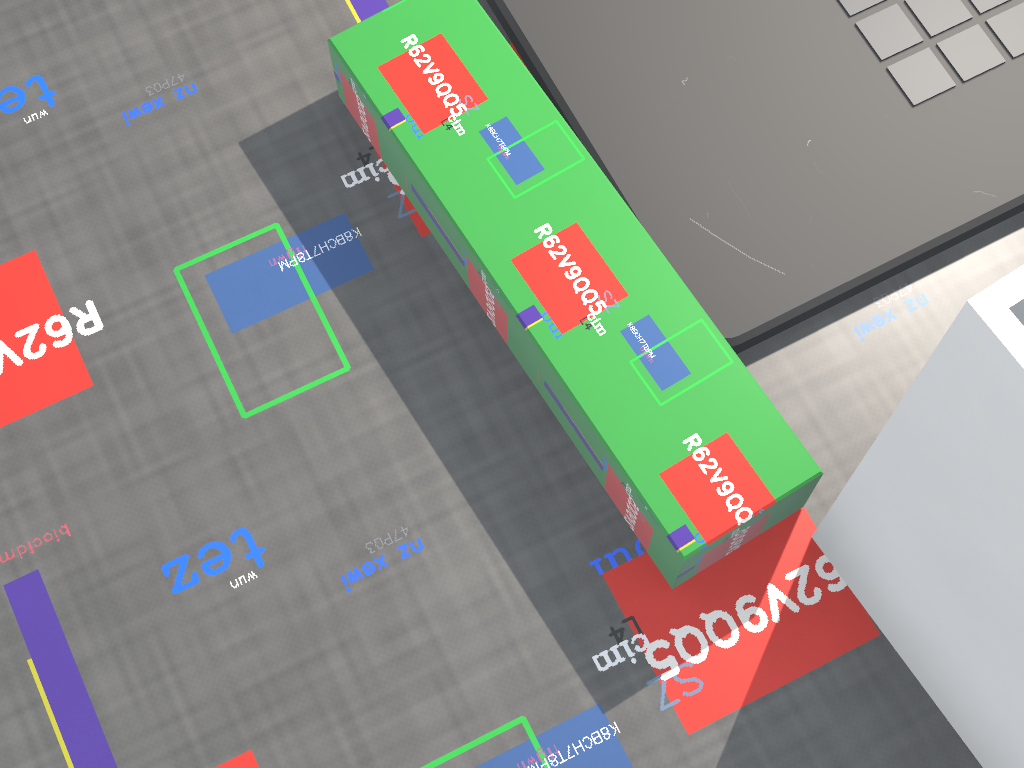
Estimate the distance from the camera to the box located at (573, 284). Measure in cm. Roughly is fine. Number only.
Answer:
44
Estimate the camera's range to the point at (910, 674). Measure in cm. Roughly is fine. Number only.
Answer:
43
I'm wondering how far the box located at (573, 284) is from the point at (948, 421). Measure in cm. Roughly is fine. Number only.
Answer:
14
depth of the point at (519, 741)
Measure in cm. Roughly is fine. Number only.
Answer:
43
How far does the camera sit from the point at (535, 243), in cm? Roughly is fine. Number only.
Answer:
45
